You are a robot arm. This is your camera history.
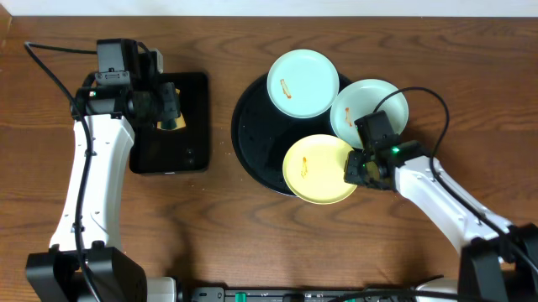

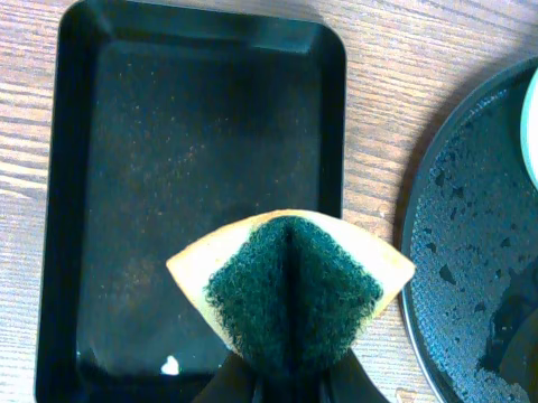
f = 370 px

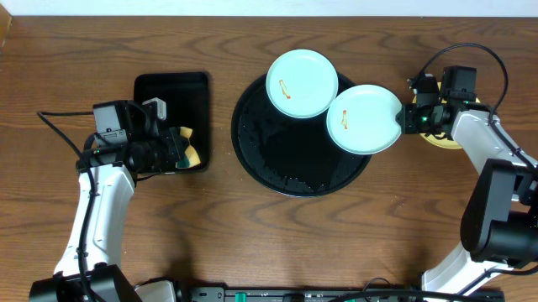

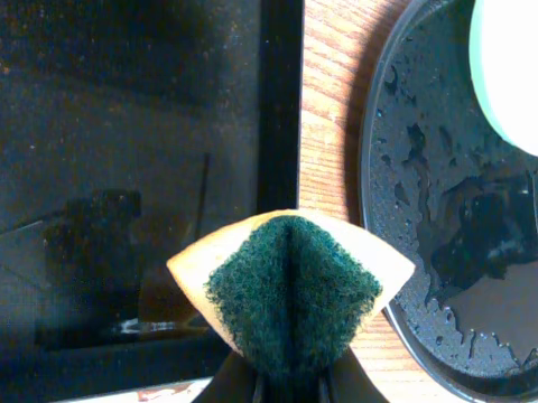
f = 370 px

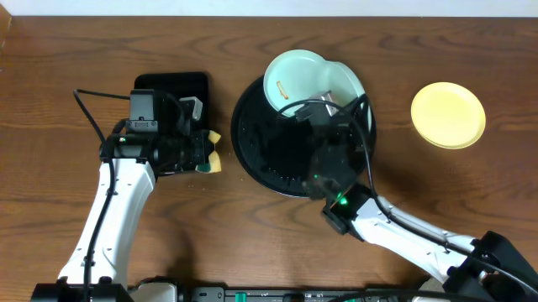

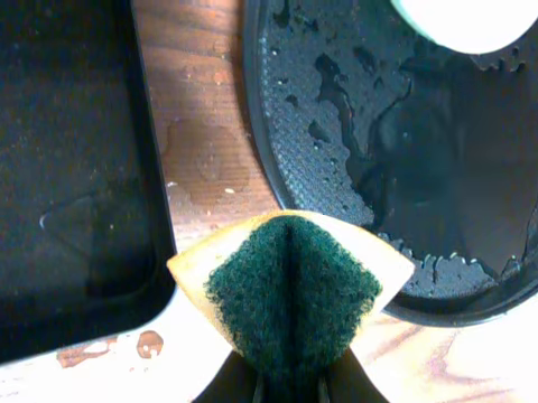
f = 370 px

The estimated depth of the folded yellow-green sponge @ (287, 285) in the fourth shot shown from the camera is 7.5 centimetres.
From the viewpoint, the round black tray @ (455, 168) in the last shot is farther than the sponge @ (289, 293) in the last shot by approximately 20.8 centimetres.
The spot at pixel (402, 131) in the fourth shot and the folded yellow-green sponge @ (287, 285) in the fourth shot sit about 21.1 centimetres from each other.
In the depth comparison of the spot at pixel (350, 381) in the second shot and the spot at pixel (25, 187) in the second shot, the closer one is the spot at pixel (350, 381) in the second shot.
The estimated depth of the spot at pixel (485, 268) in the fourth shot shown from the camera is 28.9 centimetres.
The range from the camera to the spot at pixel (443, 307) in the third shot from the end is 26.8 centimetres.
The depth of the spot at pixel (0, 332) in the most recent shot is 18.6 centimetres.
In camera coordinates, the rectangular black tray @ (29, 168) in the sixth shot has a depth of 18.9 centimetres.
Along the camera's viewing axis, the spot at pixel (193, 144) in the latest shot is 21.9 centimetres out.
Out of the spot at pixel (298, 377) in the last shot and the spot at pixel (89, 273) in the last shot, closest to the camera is the spot at pixel (298, 377) in the last shot.
